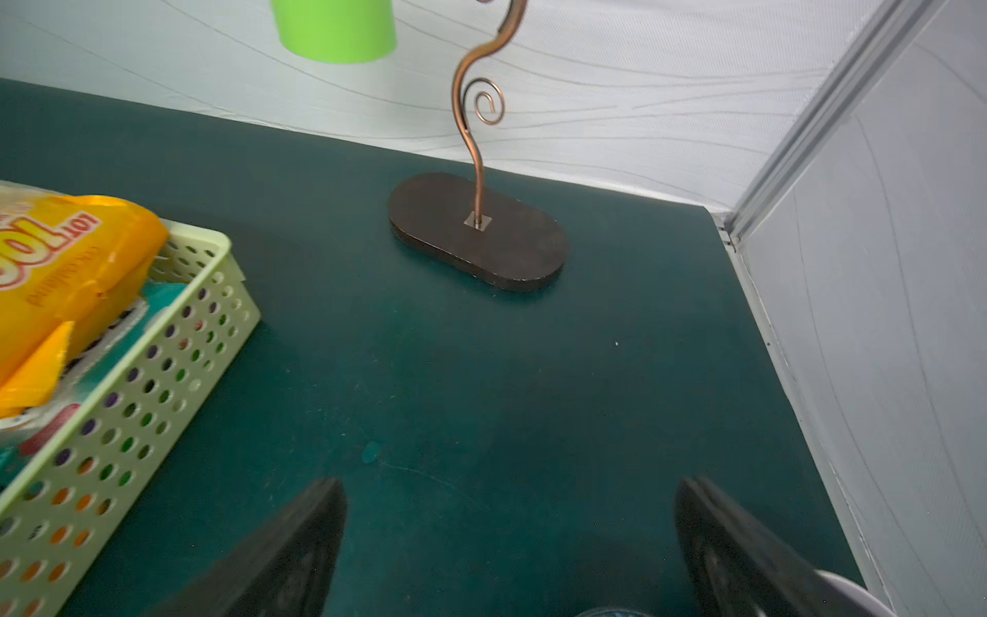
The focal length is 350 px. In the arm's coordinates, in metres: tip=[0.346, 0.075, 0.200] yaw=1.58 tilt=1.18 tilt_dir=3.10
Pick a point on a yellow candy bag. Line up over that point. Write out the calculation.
Yellow candy bag: pixel (97, 268)
Going straight down, the gripper lands at: (469, 571)
Offset right in the image ≈ -0.248 m
Offset up in the image ≈ 0.127 m
Image right, in the arm's axes = (cos(yaw), sin(yaw)) = (cos(1.58), sin(1.58)) = (-0.009, 1.000)
Image up, in the arm's axes = (-sin(yaw), cos(yaw)) = (-1.000, -0.009)
Move = offset right × image right + offset up × image up = -0.248 × (-0.009, 1.000) + 0.127 × (-1.000, -0.009) = (-0.125, -0.249) m
Target = tip + move = (0.346, 0.075) + (-0.125, -0.249) = (0.221, -0.174) m
Distance to move = √((-0.125)² + (-0.249)²) = 0.279 m
Lined up to begin with (within 0.02 m)? 0.279 ≥ 0.02, so no
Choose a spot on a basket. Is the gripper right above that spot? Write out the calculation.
Basket: pixel (169, 356)
Going straight down, the gripper lands at: (469, 571)
Offset right in the image ≈ -0.211 m
Offset up in the image ≈ 0.098 m
Image right, in the arm's axes = (cos(yaw), sin(yaw)) = (cos(1.58), sin(1.58)) = (-0.009, 1.000)
Image up, in the arm's axes = (-sin(yaw), cos(yaw)) = (-1.000, -0.009)
Move = offset right × image right + offset up × image up = -0.211 × (-0.009, 1.000) + 0.098 × (-1.000, -0.009) = (-0.096, -0.212) m
Target = tip + move = (0.346, 0.075) + (-0.096, -0.212) = (0.250, -0.137) m
Distance to move = √((-0.096)² + (-0.212)²) = 0.233 m
Lined up (within 0.02 m)? 0.233 ≥ 0.02, so no
